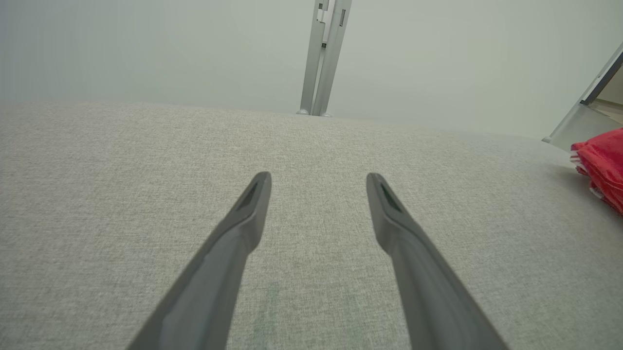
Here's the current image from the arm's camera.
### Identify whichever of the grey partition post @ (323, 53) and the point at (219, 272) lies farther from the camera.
I'd go with the grey partition post @ (323, 53).

